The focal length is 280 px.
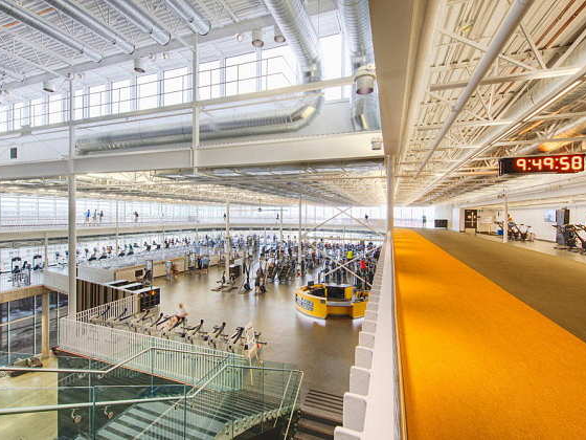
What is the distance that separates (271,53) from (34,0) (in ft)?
23.2

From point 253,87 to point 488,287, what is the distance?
1043 centimetres

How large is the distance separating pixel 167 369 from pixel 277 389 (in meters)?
2.78

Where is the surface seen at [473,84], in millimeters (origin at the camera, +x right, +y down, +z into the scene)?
(1453, -1095, 2326)

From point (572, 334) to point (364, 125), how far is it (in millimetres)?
6111

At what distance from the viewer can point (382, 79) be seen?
87.4 inches

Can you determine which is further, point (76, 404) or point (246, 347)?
point (246, 347)

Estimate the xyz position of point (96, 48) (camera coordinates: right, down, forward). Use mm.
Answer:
(-6450, -5610, 9069)

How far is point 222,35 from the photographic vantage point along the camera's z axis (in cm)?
733

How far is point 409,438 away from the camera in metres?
0.92

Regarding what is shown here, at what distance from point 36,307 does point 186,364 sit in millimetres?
8976

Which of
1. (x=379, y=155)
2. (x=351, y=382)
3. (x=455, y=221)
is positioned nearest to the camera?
(x=351, y=382)

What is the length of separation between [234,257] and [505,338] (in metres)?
21.2

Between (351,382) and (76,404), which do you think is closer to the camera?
(351,382)

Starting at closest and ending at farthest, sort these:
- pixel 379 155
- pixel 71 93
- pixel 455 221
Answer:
1. pixel 379 155
2. pixel 71 93
3. pixel 455 221

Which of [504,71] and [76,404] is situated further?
[504,71]

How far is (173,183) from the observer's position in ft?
32.0

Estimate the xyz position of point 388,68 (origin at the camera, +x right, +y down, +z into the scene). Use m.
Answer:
(0.69, -1.09, 2.06)

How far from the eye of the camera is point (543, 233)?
19.7 metres

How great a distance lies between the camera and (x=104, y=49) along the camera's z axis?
930 cm

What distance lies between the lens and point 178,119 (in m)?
10.5

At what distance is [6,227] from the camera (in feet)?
43.5

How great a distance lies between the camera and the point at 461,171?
967cm
